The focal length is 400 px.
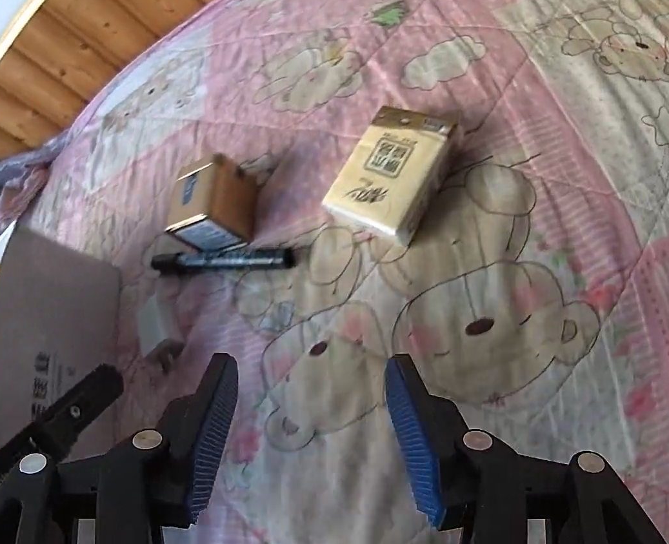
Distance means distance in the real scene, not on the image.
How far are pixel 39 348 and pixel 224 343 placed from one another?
149 mm

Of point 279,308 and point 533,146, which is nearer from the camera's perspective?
point 533,146

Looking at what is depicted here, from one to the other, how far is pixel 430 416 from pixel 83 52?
67.6cm

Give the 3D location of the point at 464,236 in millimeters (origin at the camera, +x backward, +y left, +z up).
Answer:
(-202, -69, 18)

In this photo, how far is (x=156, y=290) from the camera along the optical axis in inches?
11.99

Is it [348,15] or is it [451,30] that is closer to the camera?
[451,30]

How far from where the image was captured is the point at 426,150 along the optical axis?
7.97 inches

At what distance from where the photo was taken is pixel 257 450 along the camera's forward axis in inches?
8.40

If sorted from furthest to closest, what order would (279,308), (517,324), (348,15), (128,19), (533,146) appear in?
(128,19) > (348,15) > (279,308) > (533,146) > (517,324)

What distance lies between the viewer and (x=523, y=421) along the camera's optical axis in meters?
0.157

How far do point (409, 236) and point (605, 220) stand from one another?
10.7 cm

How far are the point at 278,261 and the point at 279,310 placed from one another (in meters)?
0.031

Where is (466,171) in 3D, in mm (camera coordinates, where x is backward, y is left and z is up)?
(-215, -76, 57)

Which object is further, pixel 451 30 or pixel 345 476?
pixel 451 30

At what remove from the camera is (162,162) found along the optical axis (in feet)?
1.218

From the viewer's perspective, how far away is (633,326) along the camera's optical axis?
14.6cm

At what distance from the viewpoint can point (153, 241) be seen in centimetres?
33.1

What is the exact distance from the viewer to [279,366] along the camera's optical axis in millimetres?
227

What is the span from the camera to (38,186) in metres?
0.566

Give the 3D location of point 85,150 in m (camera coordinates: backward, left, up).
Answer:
(-0.513, 0.387, 0.190)

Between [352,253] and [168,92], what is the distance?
0.369 m

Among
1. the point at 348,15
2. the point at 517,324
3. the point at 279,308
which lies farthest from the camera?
the point at 348,15

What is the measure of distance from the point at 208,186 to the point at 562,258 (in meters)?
0.213
